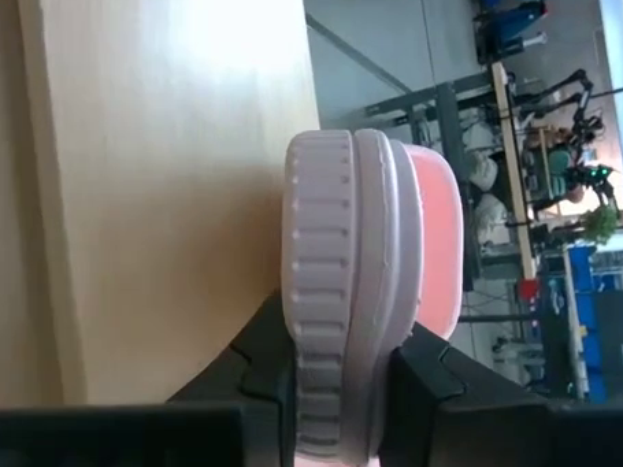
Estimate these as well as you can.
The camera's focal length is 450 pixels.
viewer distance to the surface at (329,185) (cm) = 8.4
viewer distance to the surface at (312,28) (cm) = 243.3
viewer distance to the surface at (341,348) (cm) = 7.8
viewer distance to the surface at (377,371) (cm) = 7.9
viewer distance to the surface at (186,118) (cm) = 20.0
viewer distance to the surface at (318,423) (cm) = 8.1
